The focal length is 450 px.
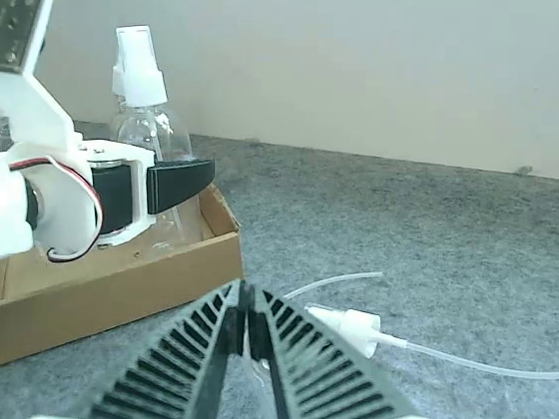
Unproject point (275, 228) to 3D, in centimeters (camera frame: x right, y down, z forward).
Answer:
(-0.3, 1.5, 35.1)

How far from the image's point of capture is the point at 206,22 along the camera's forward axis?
0.458 meters

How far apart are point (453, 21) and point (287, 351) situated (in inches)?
13.94

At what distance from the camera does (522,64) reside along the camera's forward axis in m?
0.362

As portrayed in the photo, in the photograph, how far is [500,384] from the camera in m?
0.225

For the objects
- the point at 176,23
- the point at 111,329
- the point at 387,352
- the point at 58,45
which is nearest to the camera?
the point at 387,352

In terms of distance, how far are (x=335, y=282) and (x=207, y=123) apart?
295 mm

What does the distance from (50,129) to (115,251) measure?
0.160 metres

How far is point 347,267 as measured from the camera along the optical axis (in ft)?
1.006

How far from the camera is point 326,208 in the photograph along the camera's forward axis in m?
0.373

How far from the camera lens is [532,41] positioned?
352 mm

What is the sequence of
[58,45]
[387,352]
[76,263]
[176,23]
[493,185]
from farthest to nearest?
[58,45]
[176,23]
[493,185]
[76,263]
[387,352]

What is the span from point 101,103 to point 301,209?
0.342 m

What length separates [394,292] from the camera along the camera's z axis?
0.930 ft

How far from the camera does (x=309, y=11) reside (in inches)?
16.16

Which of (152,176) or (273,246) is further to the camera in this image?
(273,246)

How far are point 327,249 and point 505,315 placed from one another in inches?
4.69

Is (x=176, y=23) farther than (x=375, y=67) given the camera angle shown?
Yes

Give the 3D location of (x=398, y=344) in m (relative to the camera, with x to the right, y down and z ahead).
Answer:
(0.062, 0.070, 0.234)

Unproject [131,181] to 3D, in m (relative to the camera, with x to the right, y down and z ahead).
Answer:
(-0.072, -0.014, 0.219)

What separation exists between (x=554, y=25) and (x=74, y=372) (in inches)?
15.93

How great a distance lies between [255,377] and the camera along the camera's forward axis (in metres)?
0.237

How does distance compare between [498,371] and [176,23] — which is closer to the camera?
[498,371]
